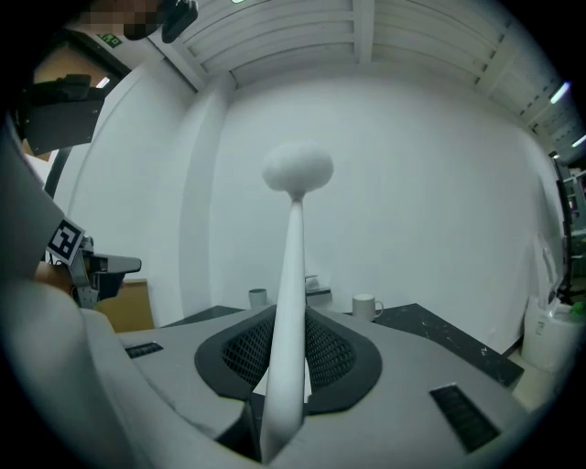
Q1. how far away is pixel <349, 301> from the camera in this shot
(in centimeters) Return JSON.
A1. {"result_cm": 59.6}

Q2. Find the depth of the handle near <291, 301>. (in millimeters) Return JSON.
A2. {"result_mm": 99}

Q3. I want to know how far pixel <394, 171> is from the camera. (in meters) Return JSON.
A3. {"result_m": 0.601}

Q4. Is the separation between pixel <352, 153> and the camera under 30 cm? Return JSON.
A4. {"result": false}

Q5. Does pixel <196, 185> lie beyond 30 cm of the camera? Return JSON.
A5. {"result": true}

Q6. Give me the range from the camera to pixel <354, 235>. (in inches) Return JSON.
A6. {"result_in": 24.4}

